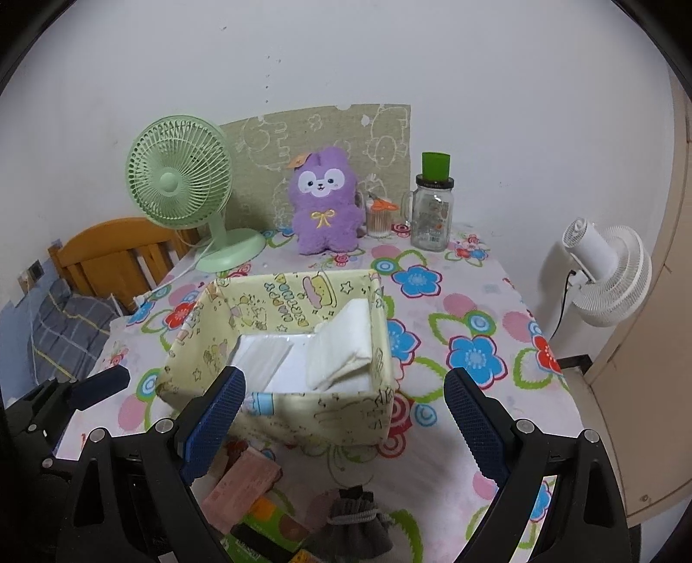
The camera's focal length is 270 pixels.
**Does the camera see pixel x=299, y=182 from a shorter distance than the pink tissue pack at x=239, y=486? Yes or no?**
No.

**Does the camera see the cream drawstring pouch at x=343, y=346 from a shorter distance than the grey drawstring pouch at x=356, y=525? Yes or no?**
No.

**Does the camera see pixel x=323, y=225 from a shorter distance than the yellow cartoon-print fabric box at x=320, y=417? Yes or no?**
No.

**Does the camera see pixel x=241, y=317 from a shorter distance than pixel x=359, y=406? Yes or no?**
No.

**Does the camera see pixel x=305, y=342 from a shorter distance than pixel x=296, y=264? Yes or no?**
Yes.

**I'd like the distance from the camera to pixel x=482, y=206. In mm, please.**
565 mm.

**how far between the yellow cartoon-print fabric box at x=320, y=417 and the grey drawstring pouch at x=356, y=525
In mm, please.**
92 mm.

**In three-dimensional space, how far apart are pixel x=482, y=206 and the pink tissue pack at x=239, y=486, in mm?**
699 mm.

